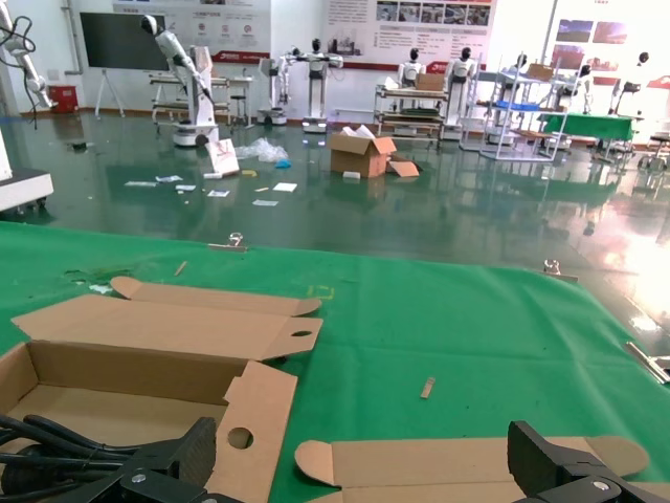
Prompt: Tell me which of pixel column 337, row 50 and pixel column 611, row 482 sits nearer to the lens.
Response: pixel column 611, row 482

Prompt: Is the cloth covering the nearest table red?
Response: No, it's green.

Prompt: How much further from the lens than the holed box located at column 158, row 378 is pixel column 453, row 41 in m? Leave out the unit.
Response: 4.86

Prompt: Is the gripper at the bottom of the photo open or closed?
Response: Open.

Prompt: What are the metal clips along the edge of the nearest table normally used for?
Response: They are used to hold sheets of material, such as paper or cloth, firmly in place.

